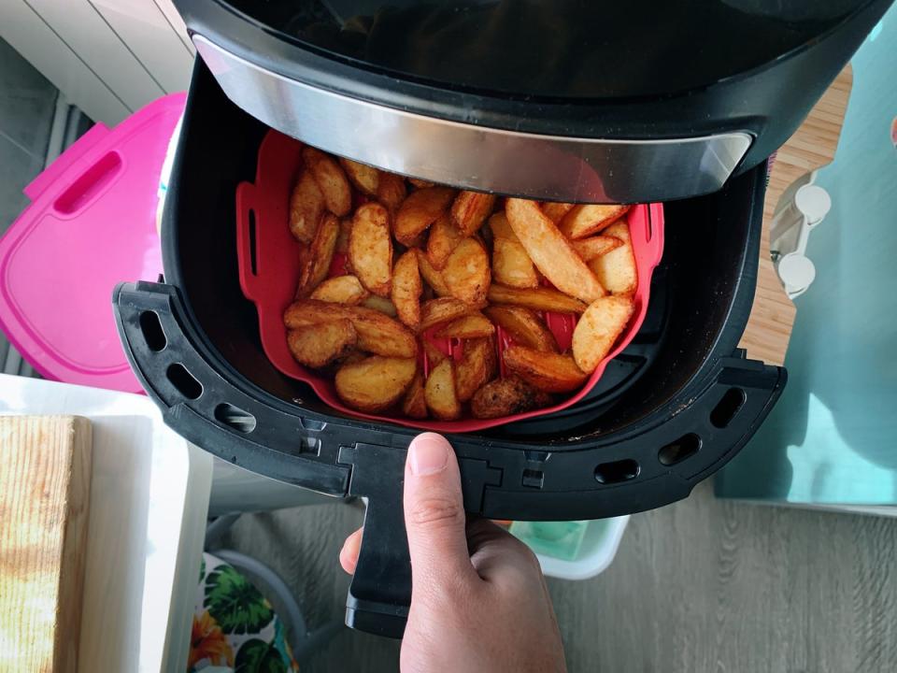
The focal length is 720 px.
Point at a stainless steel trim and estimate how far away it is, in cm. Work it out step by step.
Location: (477, 143)
Edges: (227, 94), (720, 184)
Size in the image = √((720 - 227)² + (184 - 94)²) = 501 px
True size ≈ 16.4 cm
Distance = focal length × true size / size in the image = 720 × 16.4 / 501 = 23.6 cm
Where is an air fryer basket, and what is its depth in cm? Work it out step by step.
Location: (501, 463)
Edges: (122, 332), (767, 411)
Size in the image = √((767 - 122)² + (411 - 332)²) = 650 px
True size ≈ 23.5 cm
Distance = focal length × true size / size in the image = 720 × 23.5 / 650 = 26.0 cm
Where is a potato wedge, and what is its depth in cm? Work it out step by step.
Location: (551, 250)
Edges: (508, 199), (593, 300)
Size in the image = √((593 - 508)² + (300 - 199)²) = 132 px
True size ≈ 6.0 cm
Distance = focal length × true size / size in the image = 720 × 6.0 / 132 = 32.7 cm
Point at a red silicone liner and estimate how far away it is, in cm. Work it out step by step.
Location: (281, 280)
Edges: (240, 254), (636, 329)
Size in the image = √((636 - 240)² + (329 - 254)²) = 403 px
True size ≈ 18.7 cm
Distance = focal length × true size / size in the image = 720 × 18.7 / 403 = 33.4 cm
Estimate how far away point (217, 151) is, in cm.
31.1
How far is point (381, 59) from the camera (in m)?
0.208
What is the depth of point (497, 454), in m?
0.260
